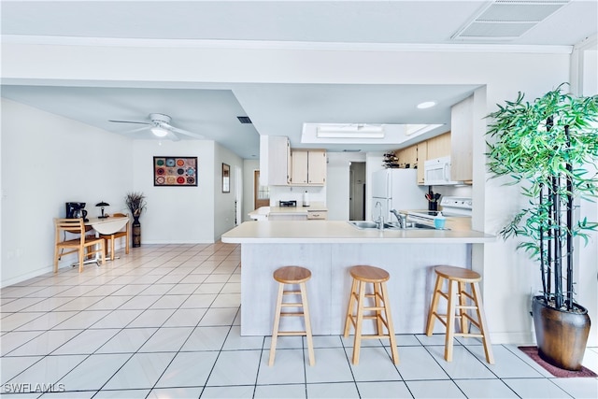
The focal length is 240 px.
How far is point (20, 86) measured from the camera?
2625 mm

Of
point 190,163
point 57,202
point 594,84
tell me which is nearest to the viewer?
point 594,84

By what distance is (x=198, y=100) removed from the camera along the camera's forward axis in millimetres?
2924

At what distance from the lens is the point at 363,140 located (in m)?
4.35

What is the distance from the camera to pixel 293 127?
3176mm

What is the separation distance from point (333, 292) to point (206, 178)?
419 cm

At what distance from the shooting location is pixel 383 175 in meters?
4.55

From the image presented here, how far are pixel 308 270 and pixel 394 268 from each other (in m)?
0.74

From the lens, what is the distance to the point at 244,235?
73.5 inches

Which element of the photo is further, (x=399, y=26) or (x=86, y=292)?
(x=86, y=292)

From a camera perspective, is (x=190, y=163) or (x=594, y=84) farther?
(x=190, y=163)

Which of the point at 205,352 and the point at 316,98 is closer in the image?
the point at 205,352

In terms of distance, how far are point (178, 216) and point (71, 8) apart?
4300mm

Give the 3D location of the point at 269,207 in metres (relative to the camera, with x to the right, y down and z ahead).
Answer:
(-0.56, 0.16, 4.61)

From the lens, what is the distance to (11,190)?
3.01 metres

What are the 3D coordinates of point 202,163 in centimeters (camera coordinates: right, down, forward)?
(-211, -79, 528)

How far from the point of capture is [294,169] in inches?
184

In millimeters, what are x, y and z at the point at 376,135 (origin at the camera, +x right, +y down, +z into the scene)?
(1385, -1142, 4352)

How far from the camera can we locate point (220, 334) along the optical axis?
1996 millimetres

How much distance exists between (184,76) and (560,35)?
2.70m

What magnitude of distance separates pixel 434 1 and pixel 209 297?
3.09 m

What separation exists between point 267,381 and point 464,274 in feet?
5.04

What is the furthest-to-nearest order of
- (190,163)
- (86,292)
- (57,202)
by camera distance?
(190,163)
(57,202)
(86,292)
